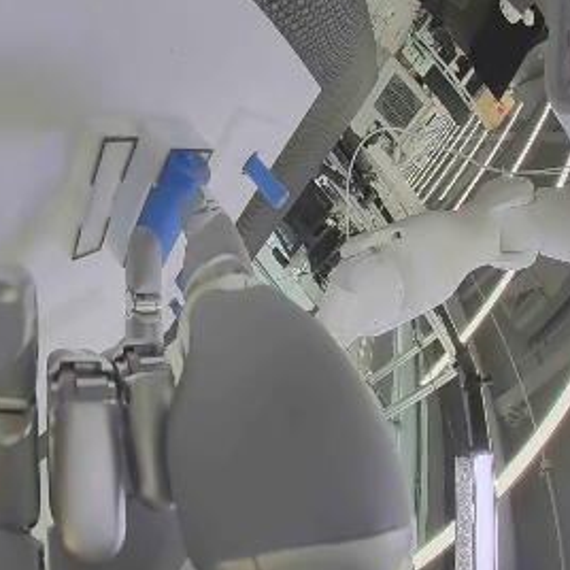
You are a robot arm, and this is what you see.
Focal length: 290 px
> From the camera's point of view, is the surface at x=94, y=224 more than 2 inches away?
Yep.
> How far is the surface at x=356, y=45 from the surface at x=111, y=103? Measure in inches. No need to be exact. Just the number.
13
> I'd like to know which is nearer the camera: the surface at x=356, y=45 or the surface at x=196, y=88.
surface at x=196, y=88
> Estimate depth: the surface at x=73, y=192. Measure in inches. No need to be exact. Just the number.
4
> What's the depth to the surface at x=111, y=103? Measure in inches. No need to be exact. Just the number.
3
> Compute the depth of the surface at x=60, y=260 in camera coordinates. Measure in inches. No need to be exact. Just the number.
4
